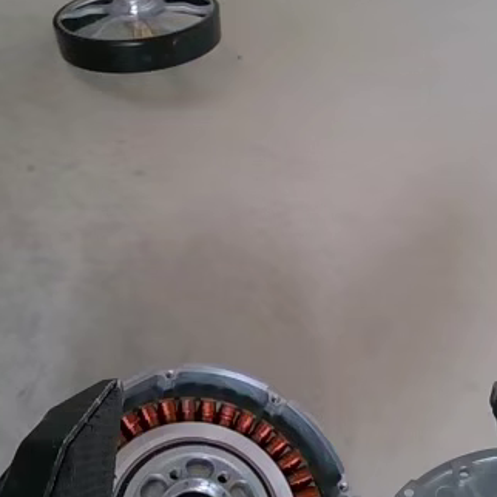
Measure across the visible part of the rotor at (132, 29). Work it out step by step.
Real size ≈ 7.9 cm
Edges: (54, 29), (219, 29)
Size in the image = 219 - 54 = 165 px
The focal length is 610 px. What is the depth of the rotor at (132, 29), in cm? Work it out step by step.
Distance = focal length × real size / size in the image = 610 × 7.9 / 165 = 29.2 cm
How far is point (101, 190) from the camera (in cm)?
26.3
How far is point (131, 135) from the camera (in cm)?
29.0
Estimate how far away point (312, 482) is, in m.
0.179
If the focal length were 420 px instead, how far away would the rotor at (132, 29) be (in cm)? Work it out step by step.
Distance = focal length × real size / size in the image = 420 × 7.9 / 165 = 20.1 cm
